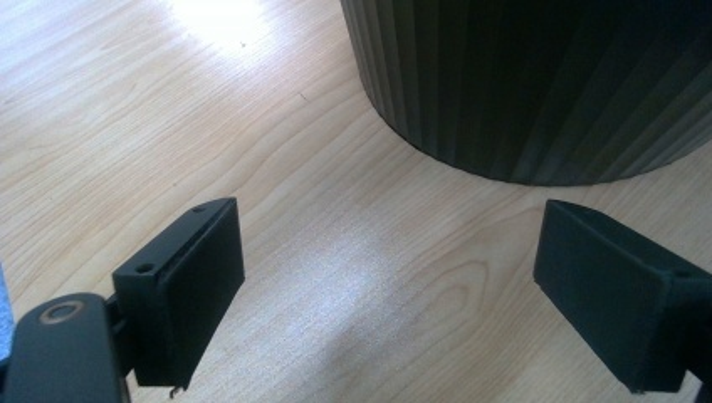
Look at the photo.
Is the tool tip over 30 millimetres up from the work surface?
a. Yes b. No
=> a. Yes
